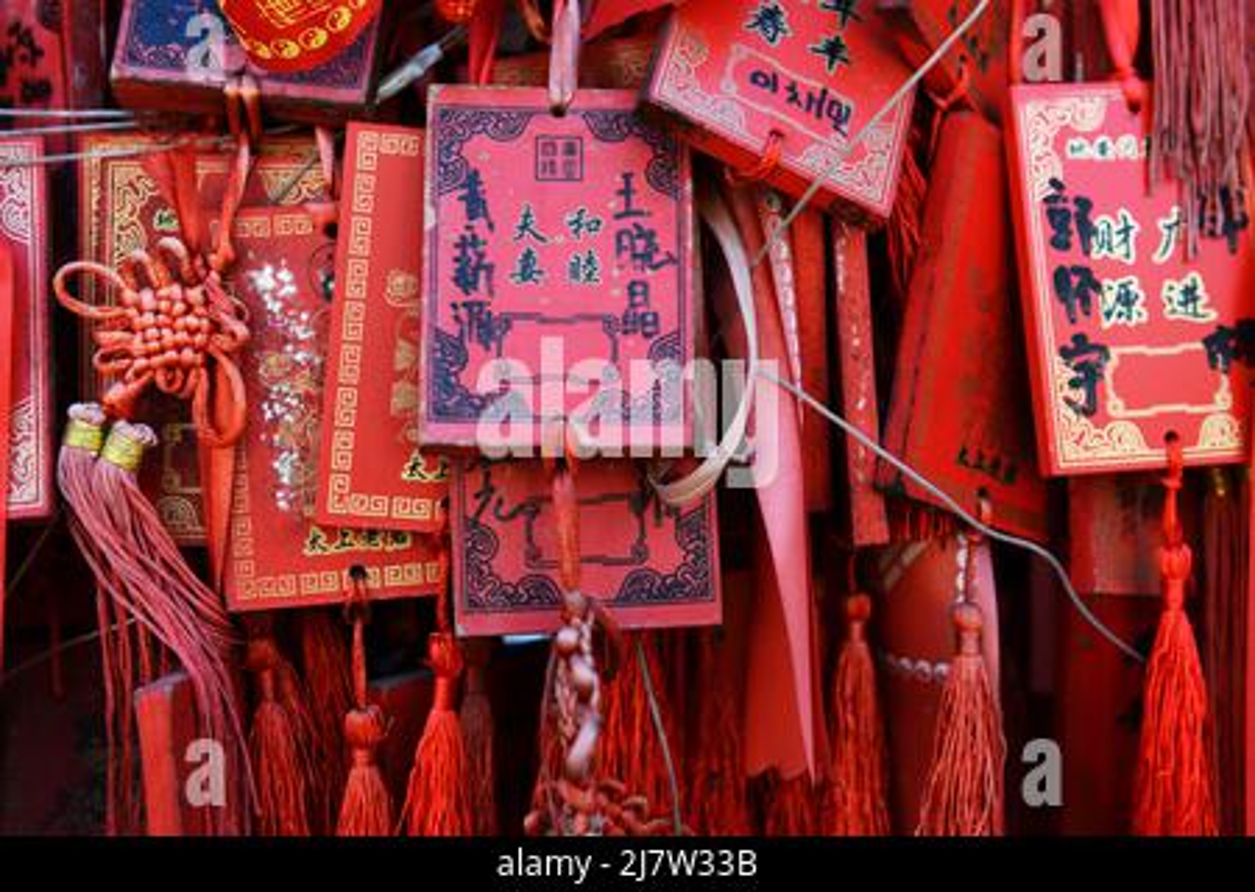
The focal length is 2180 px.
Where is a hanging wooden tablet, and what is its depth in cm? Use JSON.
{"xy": [966, 341], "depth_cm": 61.5}
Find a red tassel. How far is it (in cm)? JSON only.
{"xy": [149, 578], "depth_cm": 58.8}
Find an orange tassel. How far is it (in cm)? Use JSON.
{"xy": [1175, 698], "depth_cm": 60.8}
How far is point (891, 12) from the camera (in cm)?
59.7
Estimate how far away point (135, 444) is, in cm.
58.5
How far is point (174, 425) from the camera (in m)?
0.605
